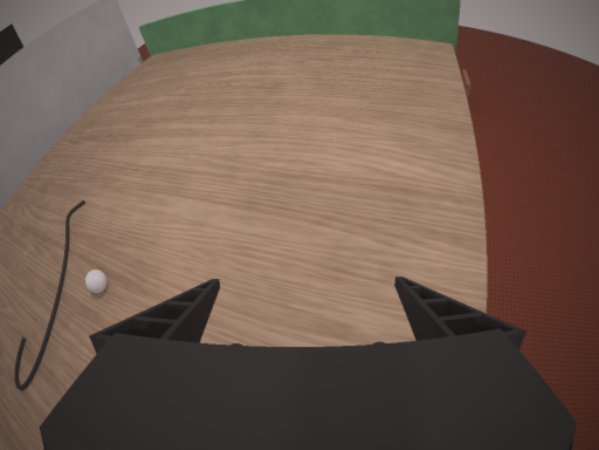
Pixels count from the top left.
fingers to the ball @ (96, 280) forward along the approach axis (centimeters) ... 14
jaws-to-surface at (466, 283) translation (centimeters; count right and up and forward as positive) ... (16, -6, 11)
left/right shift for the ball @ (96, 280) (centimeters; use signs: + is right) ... -25
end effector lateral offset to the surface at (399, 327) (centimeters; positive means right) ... 8
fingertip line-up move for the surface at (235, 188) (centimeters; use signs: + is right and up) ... (-9, 0)
